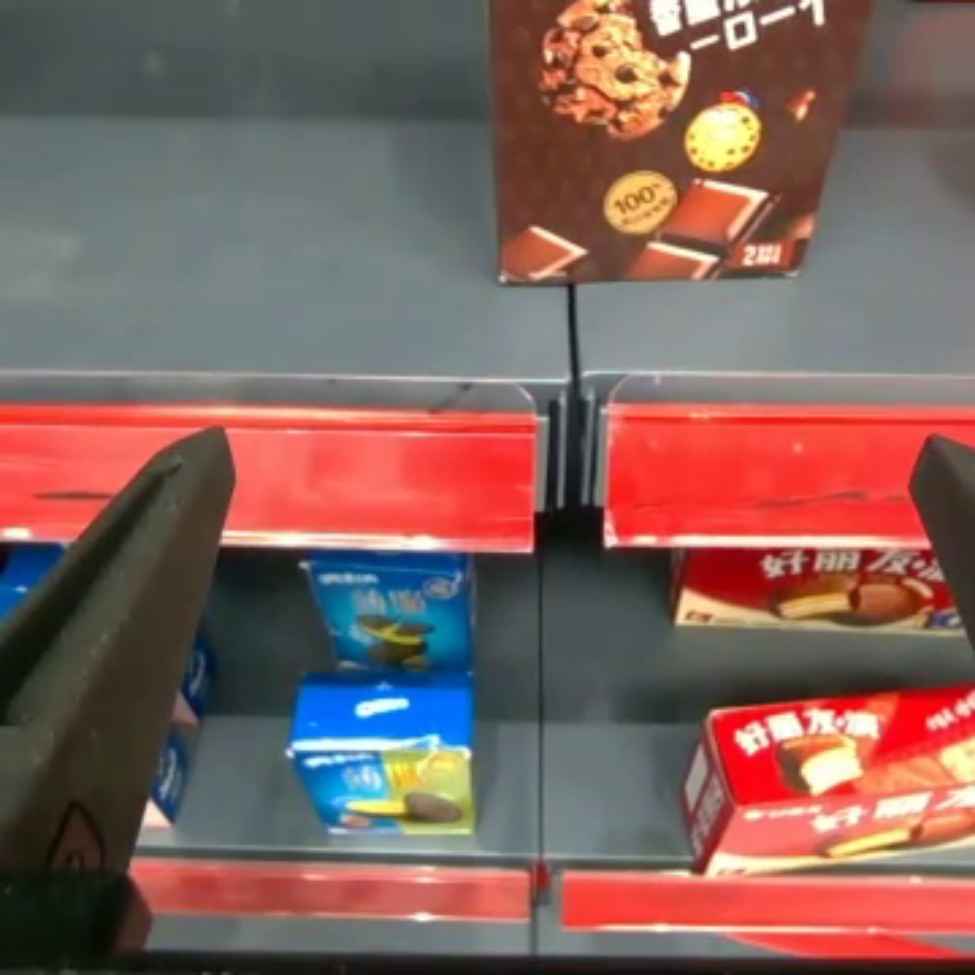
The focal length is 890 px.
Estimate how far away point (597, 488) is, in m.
0.24
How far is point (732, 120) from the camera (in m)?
0.22
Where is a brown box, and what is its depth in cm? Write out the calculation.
Pixel: (667, 96)
Edge pixels: (496, 142), (832, 142)
Span in the image = 832 − 496 = 336 px
True span ≈ 8.6 cm
Depth = focal length × true span / span in the image = 890 × 8.6 / 336 = 22.8 cm
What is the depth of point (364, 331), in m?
0.26
